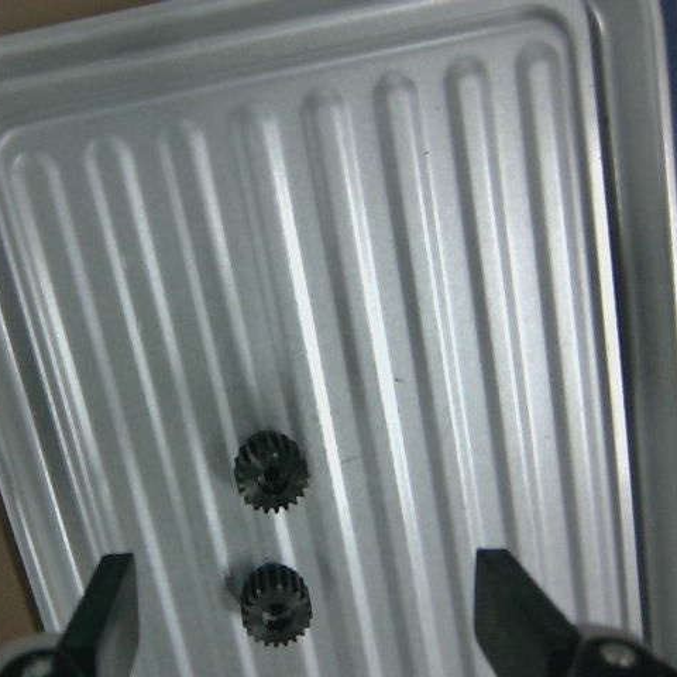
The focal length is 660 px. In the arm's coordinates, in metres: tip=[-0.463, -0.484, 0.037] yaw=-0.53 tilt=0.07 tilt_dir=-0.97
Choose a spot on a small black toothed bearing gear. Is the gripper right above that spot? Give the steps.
Small black toothed bearing gear: pixel (277, 614)
Spot straight below the gripper: (282, 503)
Offset right in the image ≈ -0.003 m
Offset up in the image ≈ -0.033 m
Image right, in the arm's axes = (cos(yaw), sin(yaw)) = (cos(-0.53), sin(-0.53)) = (0.863, -0.506)
Image up, in the arm's axes = (-sin(yaw), cos(yaw)) = (0.506, 0.863)
Move = offset right · image right + offset up · image up = -0.003 · (0.863, -0.506) + (-0.033) · (0.506, 0.863) = (-0.019, -0.027) m
Goal = tip + move = (-0.463, -0.484) + (-0.019, -0.027) = (-0.482, -0.511) m
Length of the move = √((-0.019)² + (-0.027)²) = 0.033 m
Lined up (within 0.02 m)? 0.033 ≥ 0.02, so no
